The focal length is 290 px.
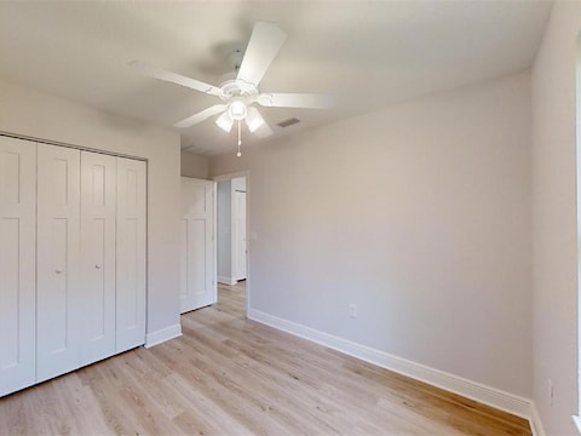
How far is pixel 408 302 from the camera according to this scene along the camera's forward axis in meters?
2.48

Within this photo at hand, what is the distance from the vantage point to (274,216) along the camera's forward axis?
3.44 meters

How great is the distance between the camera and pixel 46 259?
2.06 metres

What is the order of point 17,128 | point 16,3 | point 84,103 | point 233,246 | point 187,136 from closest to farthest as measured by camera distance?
point 16,3 < point 17,128 < point 84,103 < point 187,136 < point 233,246

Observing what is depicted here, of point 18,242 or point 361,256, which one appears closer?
point 18,242

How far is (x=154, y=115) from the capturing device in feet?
8.39

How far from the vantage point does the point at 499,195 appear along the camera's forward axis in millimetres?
2121

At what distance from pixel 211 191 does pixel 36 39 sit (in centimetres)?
283

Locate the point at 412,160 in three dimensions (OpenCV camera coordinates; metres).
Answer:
(0.97, -0.47, 2.47)

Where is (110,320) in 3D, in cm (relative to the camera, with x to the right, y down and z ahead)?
(-166, 94, 247)

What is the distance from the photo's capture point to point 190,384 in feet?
7.07

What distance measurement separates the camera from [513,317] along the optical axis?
208 centimetres

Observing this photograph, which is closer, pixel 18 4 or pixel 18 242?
pixel 18 4

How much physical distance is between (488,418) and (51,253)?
131 inches

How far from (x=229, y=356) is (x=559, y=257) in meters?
2.43

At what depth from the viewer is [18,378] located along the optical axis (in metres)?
1.90

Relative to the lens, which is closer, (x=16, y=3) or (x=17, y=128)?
(x=16, y=3)

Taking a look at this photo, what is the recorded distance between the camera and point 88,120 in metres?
2.30

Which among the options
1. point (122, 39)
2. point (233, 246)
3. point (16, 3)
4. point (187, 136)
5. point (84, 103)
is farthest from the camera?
point (233, 246)

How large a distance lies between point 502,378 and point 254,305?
244cm

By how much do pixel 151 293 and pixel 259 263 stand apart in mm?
1308

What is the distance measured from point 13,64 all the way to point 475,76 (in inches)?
120

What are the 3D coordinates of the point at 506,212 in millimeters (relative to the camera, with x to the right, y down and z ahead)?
(1419, -36, 2096)
